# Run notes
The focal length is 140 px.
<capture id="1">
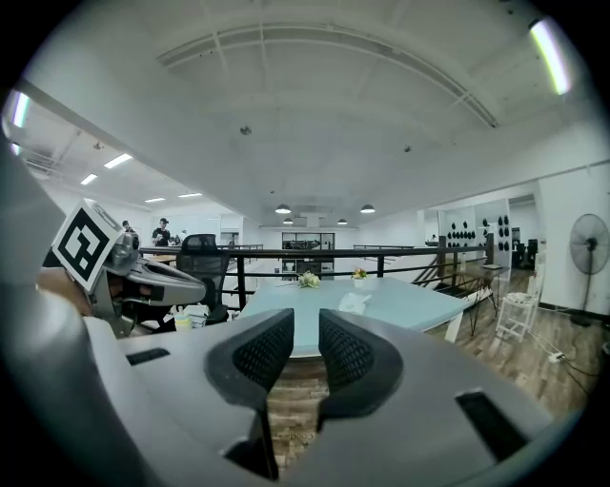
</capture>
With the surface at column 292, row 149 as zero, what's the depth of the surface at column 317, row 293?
-7.3 ft
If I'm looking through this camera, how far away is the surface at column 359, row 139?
9.0 ft
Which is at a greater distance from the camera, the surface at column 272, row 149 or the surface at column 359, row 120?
the surface at column 272, row 149
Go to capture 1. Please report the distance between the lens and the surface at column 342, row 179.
14.7 ft
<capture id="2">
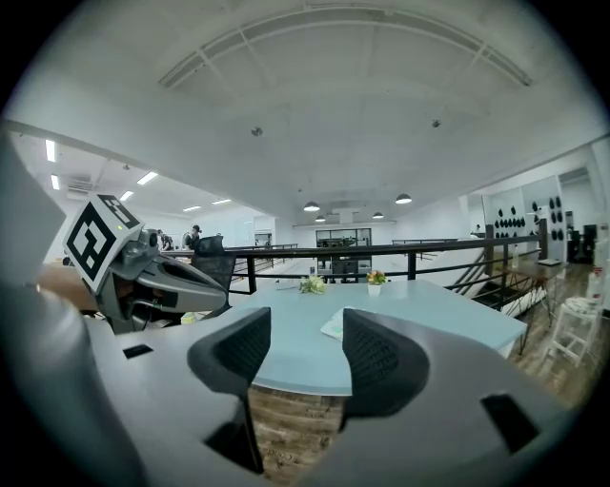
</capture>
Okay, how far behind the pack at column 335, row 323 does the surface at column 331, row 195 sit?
17.5 ft
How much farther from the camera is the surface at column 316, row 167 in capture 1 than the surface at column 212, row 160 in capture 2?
5.2 ft
